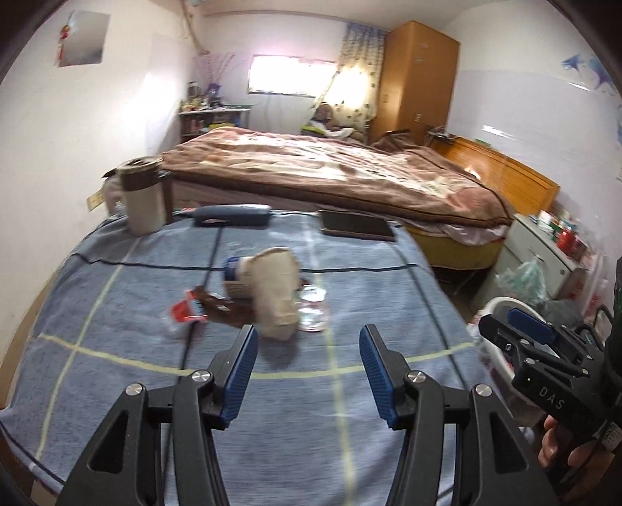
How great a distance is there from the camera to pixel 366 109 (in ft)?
7.472

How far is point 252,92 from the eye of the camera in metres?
2.169

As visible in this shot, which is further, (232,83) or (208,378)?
(232,83)

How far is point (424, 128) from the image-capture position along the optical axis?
1803 millimetres

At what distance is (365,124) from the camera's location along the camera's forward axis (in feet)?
7.829

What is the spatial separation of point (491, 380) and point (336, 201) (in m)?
0.674

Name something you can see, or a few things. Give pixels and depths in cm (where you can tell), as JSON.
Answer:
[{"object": "brown wrapper", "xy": [222, 310], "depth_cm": 25.8}, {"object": "clear plastic lid", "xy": [311, 306]}, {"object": "dark case", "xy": [233, 216], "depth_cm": 41.0}, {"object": "blue checked cloth", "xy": [350, 424], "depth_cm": 18.1}, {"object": "crumpled beige paper bag", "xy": [274, 298], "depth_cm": 22.9}, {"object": "tablet", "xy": [356, 226], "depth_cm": 46.4}]

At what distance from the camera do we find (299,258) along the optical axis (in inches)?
14.49

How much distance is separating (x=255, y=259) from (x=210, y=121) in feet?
8.471

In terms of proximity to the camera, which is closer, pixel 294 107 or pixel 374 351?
pixel 374 351

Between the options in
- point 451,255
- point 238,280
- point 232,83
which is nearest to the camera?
point 238,280

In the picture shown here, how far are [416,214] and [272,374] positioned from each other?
0.808 m

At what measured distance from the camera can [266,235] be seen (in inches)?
16.01

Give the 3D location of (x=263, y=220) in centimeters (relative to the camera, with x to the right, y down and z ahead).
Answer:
(-8.0, -8.7, 42.4)

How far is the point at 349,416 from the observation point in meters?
0.188

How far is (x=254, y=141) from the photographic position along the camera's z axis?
4.566ft

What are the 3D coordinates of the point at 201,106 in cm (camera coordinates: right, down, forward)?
(-111.9, -171.7, 193.2)

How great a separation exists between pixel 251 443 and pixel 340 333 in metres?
0.155
